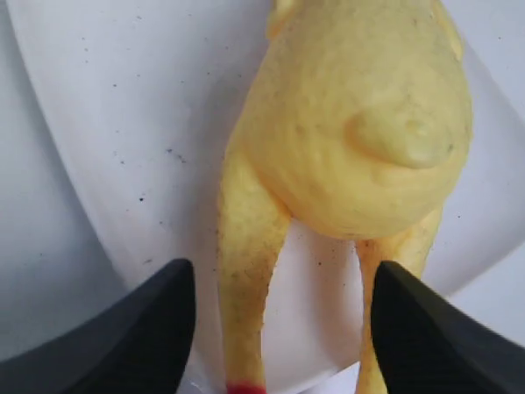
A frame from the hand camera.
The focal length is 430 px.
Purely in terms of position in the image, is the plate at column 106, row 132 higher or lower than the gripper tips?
Higher.
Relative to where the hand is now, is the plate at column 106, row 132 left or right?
Left.
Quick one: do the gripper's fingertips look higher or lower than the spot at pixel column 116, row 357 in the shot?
Higher.
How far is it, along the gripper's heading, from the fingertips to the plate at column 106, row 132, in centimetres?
About 8.0cm.
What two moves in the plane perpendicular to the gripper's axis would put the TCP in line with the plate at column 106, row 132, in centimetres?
Left: 7.3cm and up: 3.3cm.
